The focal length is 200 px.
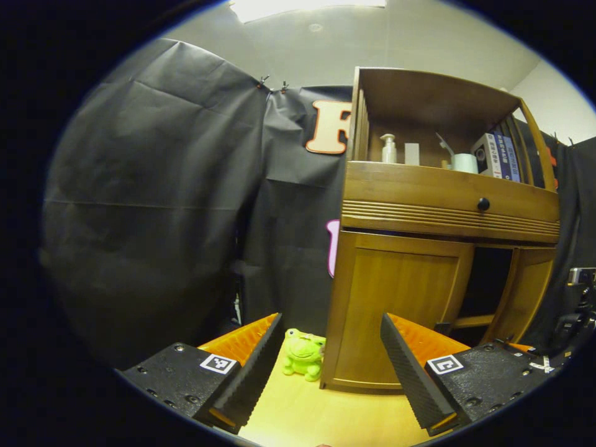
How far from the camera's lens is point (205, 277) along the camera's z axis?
0.569 m

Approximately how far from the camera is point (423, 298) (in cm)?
30.4

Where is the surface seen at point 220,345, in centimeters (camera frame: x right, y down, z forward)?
(-5.1, 8.0, 9.2)

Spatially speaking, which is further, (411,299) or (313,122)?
(313,122)

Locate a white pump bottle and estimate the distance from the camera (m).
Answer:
(388,149), 0.564 m

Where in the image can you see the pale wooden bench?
(322, 416)

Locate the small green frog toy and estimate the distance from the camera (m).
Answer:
(303, 354), 0.470 m

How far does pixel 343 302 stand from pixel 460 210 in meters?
0.307

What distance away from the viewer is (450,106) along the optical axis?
44.7 centimetres

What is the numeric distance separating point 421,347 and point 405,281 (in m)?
0.281

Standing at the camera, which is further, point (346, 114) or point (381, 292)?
point (346, 114)

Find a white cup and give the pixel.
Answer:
[465, 162]

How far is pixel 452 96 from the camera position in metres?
0.392

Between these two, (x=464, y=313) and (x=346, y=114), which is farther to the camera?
(x=346, y=114)

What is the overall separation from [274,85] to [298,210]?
0.896 meters

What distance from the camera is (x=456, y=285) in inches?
10.77

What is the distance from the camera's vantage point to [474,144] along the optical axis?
0.488 m

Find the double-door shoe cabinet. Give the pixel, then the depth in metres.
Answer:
(446, 205), 0.281 metres

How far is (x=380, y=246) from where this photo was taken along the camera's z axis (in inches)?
13.36

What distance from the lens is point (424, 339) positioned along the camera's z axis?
85mm

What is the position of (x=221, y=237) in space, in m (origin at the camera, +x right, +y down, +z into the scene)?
(-0.256, 0.050, 0.627)

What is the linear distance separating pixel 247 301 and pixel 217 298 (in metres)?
0.127
